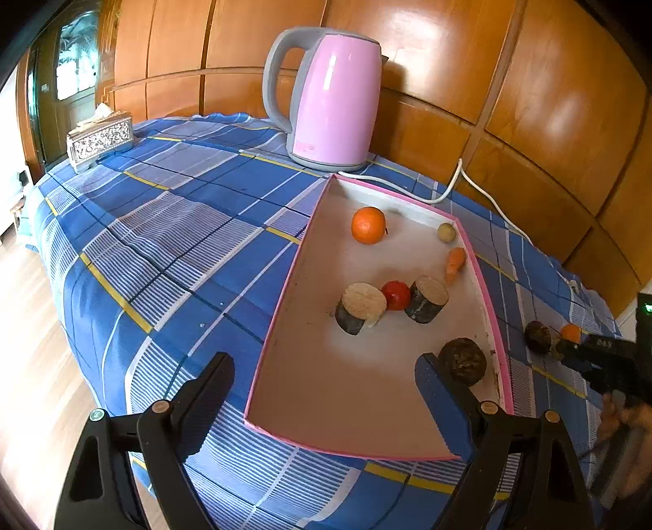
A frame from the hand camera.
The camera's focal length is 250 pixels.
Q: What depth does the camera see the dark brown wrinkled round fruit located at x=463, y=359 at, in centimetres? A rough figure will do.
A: approx. 16 cm
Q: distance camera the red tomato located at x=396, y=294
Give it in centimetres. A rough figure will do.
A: approx. 19 cm
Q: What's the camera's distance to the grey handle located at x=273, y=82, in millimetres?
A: approx. 274 mm
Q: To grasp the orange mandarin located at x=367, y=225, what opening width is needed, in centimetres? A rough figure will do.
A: approx. 4 cm
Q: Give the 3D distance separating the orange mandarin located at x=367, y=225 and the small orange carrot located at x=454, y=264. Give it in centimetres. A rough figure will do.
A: approx. 11 cm
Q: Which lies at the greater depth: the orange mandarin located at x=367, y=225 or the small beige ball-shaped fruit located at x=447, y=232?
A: the small beige ball-shaped fruit
